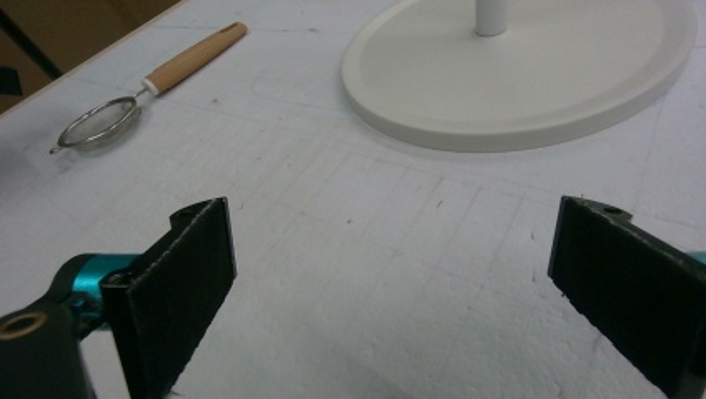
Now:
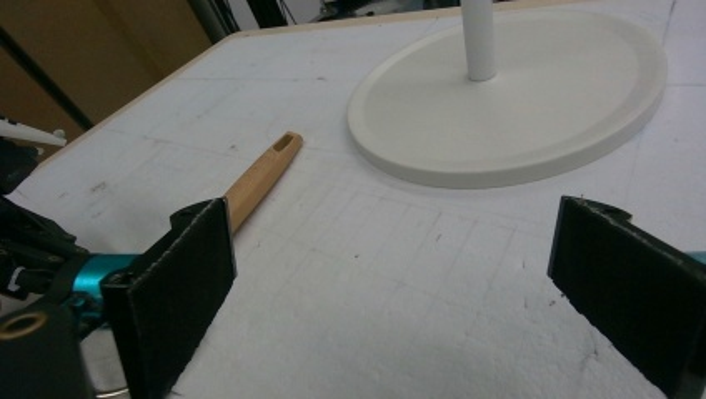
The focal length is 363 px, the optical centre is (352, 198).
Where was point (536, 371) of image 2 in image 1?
[545, 349]
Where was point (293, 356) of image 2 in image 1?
[279, 327]
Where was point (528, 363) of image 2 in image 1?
[536, 340]
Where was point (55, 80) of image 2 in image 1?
[18, 24]
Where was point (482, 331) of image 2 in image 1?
[485, 305]
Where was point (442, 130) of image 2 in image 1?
[446, 88]
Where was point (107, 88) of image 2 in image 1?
[78, 37]
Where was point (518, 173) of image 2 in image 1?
[529, 137]
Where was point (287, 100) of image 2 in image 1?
[275, 52]
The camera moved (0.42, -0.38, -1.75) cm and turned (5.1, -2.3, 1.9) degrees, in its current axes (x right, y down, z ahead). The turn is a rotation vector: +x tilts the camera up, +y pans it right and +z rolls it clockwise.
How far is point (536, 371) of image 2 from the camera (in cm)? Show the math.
Same point in image 1: (545, 349)
Lens distortion: small
Corrected for the turn = (545, 349) rotated by (-5.1, 2.3, -1.9) degrees = (579, 385)
Parallax in x = 579 - 536 = 43 px
Pixels from centre = 579 - 352 = 227 px
Depth = (focal length * move right - pixels from centre * move ahead) / parallax = (363 * 0.42 - 227 * (-1.75)) / 43 = (152.46 - (-397.25)) / 43 = 549.71 / 43 = 12.8 cm
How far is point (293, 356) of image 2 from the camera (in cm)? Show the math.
Same point in image 1: (279, 327)
Lens distortion: small
Corrected for the turn = (279, 327) rotated by (-5.1, 2.3, -1.9) degrees = (297, 366)
Parallax in y = 366 - 356 = 10 px
Pixels from centre = 366 - 198 = 168 px
Depth = (focal length * move down - pixels from centre * move ahead) / parallax = (363 * (-0.38) - 168 * (-1.75)) / 10 = (-137.94 - (-294)) / 10 = 156.06 / 10 = 15.6 cm
